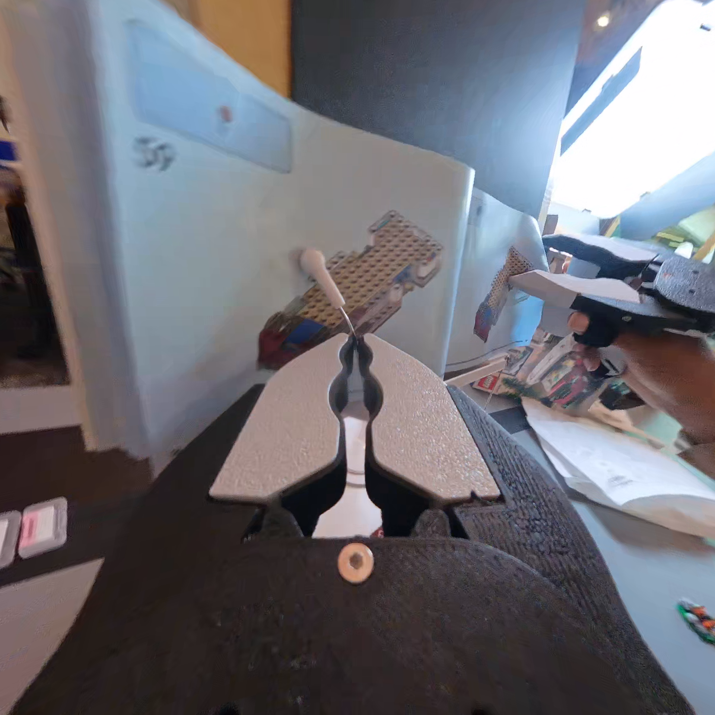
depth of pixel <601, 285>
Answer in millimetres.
About 242 mm from the camera.

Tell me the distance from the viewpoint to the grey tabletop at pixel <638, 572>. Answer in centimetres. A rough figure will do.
32 cm, roughly.

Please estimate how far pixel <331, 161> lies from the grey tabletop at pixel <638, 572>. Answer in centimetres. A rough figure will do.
Just about 49 cm.

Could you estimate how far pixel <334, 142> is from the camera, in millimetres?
That's 118 mm.

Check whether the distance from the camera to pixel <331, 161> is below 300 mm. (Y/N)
Y.

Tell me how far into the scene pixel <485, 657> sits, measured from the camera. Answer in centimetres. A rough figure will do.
4 cm.

